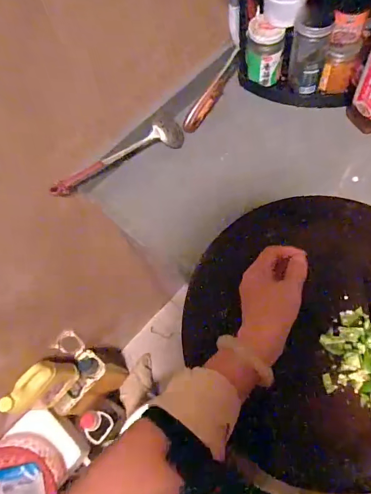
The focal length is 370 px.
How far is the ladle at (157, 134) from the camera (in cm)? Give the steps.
Edge pixels: (49, 189), (183, 131)
Real span ~ 23.3 cm
Apparent span = sqrt((183 - 49)**2 + (189 - 131)**2) = 146 px
Distance from the camera = focal length * real span / apparent span = 370 * 23.3 / 146 = 59.0 cm
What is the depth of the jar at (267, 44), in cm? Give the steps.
Edge pixels: (263, 14), (258, 84)
Real span ~ 12.1 cm
Apparent span = sqrt((263 - 258)**2 + (84 - 14)**2) = 70 px
Distance from the camera = focal length * real span / apparent span = 370 * 12.1 / 70 = 64.0 cm
